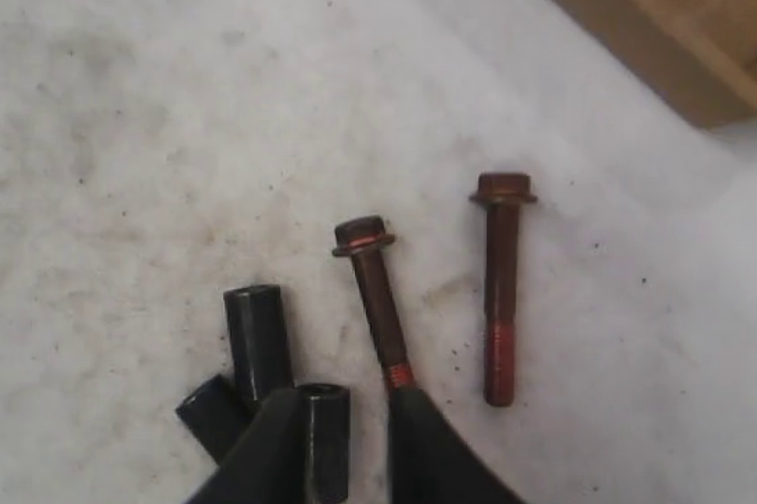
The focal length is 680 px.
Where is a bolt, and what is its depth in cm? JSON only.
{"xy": [501, 194], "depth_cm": 20.5}
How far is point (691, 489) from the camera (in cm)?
21.9
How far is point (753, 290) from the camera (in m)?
0.218
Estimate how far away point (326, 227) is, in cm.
21.9
